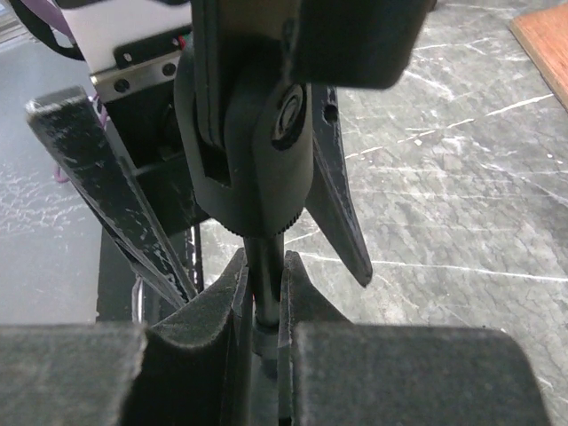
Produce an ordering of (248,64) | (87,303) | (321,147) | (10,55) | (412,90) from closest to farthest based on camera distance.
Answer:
1. (248,64)
2. (321,147)
3. (87,303)
4. (412,90)
5. (10,55)

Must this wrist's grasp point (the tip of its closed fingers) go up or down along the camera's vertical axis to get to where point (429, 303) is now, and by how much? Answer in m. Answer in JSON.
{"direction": "down", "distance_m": 0.060}

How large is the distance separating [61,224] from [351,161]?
368 mm

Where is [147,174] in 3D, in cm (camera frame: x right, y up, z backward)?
(-6.4, 1.8, -18.0)

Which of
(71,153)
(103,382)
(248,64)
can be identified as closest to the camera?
(103,382)

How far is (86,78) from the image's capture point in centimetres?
62.6

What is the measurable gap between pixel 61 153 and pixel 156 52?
5.6 centimetres

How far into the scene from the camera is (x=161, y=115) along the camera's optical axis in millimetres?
173

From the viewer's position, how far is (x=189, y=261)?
0.41 metres

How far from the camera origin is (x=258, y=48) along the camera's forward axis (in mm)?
71

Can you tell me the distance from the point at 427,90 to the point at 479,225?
178 millimetres

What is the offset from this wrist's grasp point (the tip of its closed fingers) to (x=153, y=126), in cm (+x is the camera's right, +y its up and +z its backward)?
(-5.4, 5.7, -2.5)

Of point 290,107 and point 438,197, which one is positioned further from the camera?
point 438,197

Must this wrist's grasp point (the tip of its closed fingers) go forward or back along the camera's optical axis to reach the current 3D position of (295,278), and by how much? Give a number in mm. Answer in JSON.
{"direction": "back", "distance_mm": 40}

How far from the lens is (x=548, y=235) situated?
0.33 metres

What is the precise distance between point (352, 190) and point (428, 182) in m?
0.07

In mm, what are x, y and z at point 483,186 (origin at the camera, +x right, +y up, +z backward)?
(191, 25, -368)

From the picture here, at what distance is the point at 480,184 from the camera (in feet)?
1.22

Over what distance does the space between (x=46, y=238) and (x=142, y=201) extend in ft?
1.31

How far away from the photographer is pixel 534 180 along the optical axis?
358 millimetres

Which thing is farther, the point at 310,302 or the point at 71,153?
the point at 71,153

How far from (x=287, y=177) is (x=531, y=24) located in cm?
48.7

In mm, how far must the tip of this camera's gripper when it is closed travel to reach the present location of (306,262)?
232

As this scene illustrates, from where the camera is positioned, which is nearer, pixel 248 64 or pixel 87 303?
pixel 248 64

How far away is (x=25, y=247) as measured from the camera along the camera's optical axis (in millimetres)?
481

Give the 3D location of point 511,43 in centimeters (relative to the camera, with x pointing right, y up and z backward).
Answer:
(26.5, 19.8, -44.3)

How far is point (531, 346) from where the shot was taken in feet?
0.97
